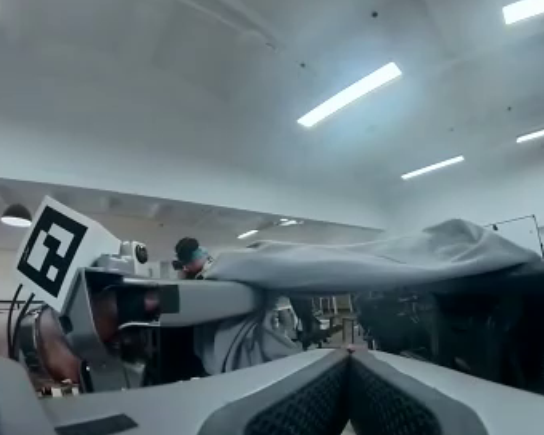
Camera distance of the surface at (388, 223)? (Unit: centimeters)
Roughly 547.5 cm

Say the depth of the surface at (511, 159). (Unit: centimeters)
Roughly 316.7 cm

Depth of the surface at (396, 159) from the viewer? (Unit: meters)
Roughly 4.562 m

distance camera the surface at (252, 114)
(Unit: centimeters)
Roughly 368.3 cm

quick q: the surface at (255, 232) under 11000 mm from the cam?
Yes

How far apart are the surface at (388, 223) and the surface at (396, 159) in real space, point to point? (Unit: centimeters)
Roughly 170.1 cm

